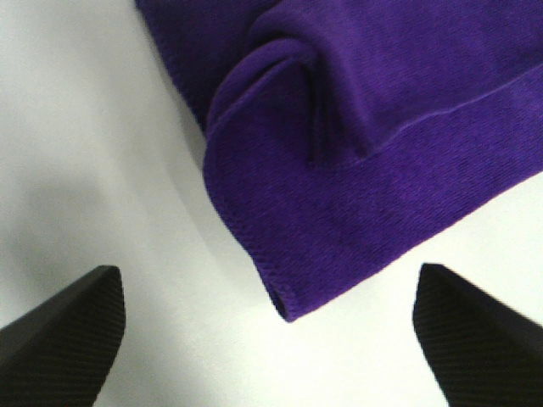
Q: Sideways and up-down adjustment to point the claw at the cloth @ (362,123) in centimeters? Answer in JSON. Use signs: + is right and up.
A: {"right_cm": 3.5, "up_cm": 3.9}
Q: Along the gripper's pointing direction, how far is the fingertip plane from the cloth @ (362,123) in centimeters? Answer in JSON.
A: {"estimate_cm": 5.1}
